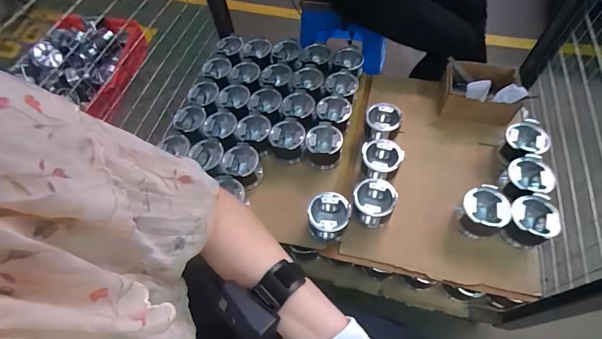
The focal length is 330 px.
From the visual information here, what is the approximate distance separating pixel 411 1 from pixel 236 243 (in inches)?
34.11

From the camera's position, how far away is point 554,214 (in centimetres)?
71.3

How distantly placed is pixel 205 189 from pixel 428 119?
85.6 centimetres

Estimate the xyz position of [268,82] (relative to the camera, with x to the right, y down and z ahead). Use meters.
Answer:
(-0.101, -0.271, 1.012)

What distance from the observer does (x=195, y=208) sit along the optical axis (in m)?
0.327

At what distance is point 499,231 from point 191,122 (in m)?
0.884

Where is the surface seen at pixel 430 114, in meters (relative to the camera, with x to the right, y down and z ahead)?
(0.404, -0.171, 1.016)

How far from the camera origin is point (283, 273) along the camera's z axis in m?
0.353

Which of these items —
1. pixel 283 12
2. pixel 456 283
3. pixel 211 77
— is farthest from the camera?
pixel 283 12

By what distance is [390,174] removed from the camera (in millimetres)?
830

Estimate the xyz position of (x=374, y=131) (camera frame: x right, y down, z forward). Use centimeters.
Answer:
(20.5, -10.6, 90.4)

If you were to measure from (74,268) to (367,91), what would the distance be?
1006mm

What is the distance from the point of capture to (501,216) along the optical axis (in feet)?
2.405

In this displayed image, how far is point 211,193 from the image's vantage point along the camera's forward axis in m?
0.346

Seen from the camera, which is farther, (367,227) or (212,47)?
(212,47)

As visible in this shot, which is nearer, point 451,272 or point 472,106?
point 451,272

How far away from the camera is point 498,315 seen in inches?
31.65

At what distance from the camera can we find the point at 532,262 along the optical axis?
76.8 cm

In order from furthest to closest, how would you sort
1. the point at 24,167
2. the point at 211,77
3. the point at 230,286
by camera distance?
the point at 211,77 > the point at 230,286 > the point at 24,167

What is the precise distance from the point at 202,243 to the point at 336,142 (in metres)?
0.603

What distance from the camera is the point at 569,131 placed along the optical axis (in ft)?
2.597

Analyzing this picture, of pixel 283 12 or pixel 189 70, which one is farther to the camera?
pixel 283 12

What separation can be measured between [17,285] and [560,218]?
2.924ft
